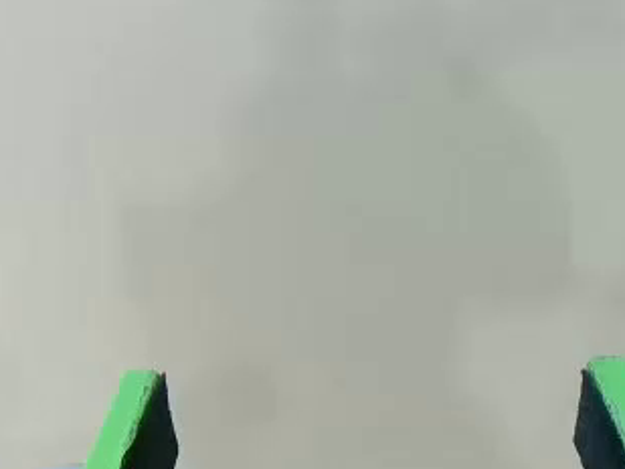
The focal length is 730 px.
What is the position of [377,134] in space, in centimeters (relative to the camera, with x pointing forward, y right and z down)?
(25.8, 2.3, -3.5)

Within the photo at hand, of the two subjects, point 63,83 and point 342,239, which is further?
point 63,83

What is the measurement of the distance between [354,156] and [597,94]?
3.53 inches

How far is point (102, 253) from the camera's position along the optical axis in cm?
27.6

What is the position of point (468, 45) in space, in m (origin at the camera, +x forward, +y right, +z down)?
(0.252, 0.055, -0.067)

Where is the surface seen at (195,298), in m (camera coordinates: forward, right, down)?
(0.268, -0.043, 0.024)

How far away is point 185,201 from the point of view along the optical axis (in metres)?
0.27

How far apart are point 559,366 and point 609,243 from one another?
4.6 cm

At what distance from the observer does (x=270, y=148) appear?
26.5cm

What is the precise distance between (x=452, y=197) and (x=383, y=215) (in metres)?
0.03

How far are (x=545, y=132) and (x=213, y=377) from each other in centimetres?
14.8

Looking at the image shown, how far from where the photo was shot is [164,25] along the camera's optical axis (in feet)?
0.90

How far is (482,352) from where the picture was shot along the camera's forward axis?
24.7cm

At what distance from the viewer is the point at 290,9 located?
266mm

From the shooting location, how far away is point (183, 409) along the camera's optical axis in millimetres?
267

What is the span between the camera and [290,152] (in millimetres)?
263

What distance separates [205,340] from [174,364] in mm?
15

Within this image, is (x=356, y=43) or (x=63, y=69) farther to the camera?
(x=63, y=69)

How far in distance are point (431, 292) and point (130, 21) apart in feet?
0.52

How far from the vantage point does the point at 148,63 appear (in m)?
0.28

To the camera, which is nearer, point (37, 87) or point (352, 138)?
point (352, 138)
